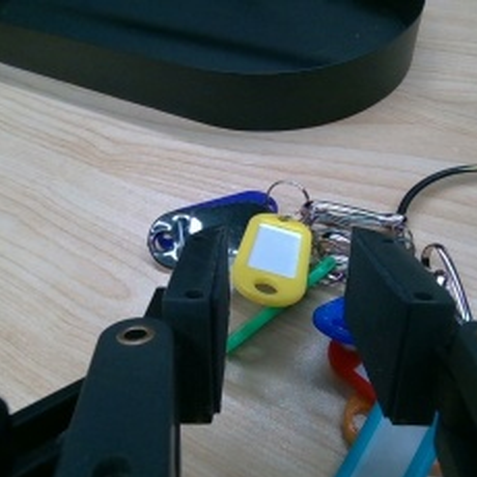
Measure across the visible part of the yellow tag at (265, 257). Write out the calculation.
Actual size ≈ 2.0 cm
Edge pixels: (240, 249), (305, 271)
Apparent size = √((305 - 240)² + (271 - 249)²) = 69 px
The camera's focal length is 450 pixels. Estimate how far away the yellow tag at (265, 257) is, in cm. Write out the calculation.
Distance = focal length · actual size / apparent size = 450 · 2.0 / 69 = 13.0 cm
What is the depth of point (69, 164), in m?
0.21
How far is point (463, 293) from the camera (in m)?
0.14
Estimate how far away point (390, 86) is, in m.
0.22
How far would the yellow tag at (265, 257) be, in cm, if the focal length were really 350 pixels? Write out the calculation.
Distance = focal length · actual size / apparent size = 350 · 2.0 / 69 = 10.1 cm
